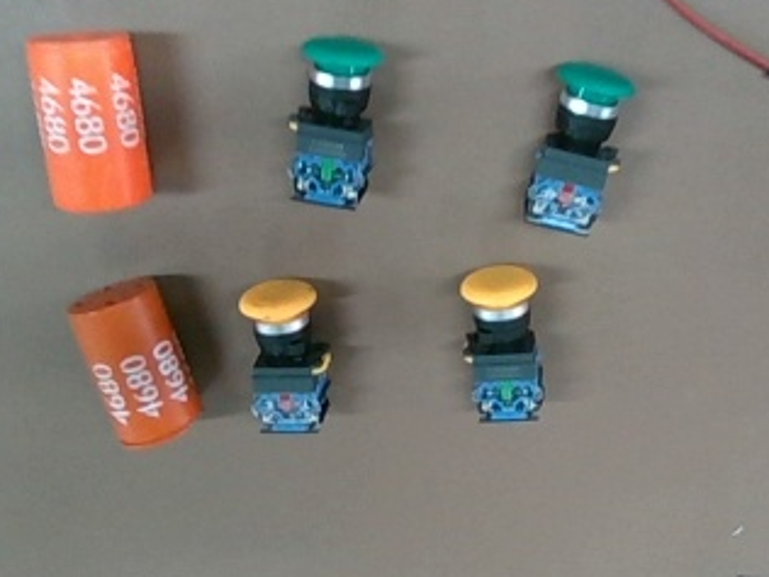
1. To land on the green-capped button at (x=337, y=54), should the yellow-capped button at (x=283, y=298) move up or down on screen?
up
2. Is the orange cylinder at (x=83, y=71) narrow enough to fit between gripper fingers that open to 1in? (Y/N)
N
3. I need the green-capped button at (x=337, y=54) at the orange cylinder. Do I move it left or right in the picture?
left
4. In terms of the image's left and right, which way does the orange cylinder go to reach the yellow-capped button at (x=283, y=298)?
right
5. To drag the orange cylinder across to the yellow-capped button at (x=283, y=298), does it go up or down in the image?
down
